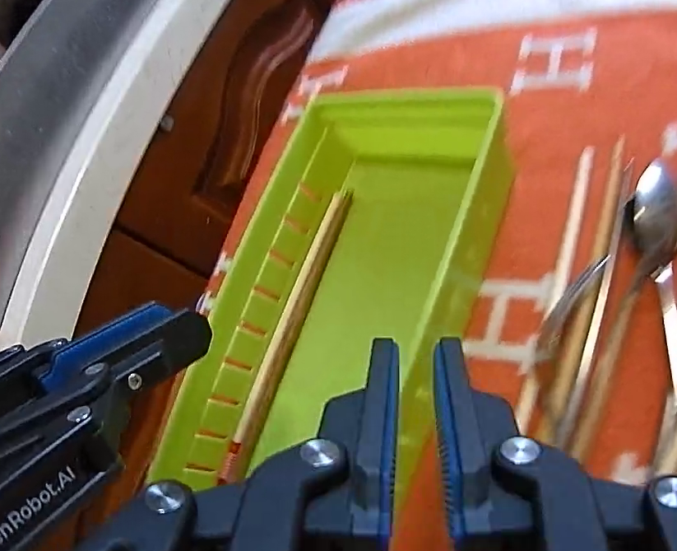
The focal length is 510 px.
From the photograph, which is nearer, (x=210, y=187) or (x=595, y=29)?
(x=595, y=29)

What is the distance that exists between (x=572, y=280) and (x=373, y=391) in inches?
5.27

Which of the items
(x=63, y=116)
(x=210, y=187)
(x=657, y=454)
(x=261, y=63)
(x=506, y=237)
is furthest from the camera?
(x=261, y=63)

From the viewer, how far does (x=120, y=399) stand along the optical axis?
0.133 meters

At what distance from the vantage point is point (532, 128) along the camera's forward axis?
9.25 inches

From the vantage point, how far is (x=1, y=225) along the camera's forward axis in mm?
311

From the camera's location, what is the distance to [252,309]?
263 mm

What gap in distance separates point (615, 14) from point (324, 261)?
0.221 metres

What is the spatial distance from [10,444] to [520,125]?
0.255 metres

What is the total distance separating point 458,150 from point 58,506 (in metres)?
0.230

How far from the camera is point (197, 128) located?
16.00 inches

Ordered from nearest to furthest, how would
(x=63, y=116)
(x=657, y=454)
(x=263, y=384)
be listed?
(x=657, y=454)
(x=263, y=384)
(x=63, y=116)

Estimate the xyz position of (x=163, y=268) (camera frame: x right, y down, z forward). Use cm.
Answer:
(-14.2, -0.3, 39.0)

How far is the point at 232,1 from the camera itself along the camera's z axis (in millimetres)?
414

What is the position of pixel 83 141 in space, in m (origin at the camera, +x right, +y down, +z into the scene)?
(-0.198, -0.095, 0.341)

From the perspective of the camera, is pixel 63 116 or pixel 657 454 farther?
pixel 63 116

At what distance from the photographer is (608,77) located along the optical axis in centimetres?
21.8

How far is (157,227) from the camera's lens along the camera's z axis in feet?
1.257

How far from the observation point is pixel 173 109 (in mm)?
381

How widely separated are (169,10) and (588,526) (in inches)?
17.19

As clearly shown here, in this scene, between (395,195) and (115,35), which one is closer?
(395,195)

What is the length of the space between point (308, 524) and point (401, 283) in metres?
0.180

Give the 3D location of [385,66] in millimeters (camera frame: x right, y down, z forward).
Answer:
(29, -141, 319)
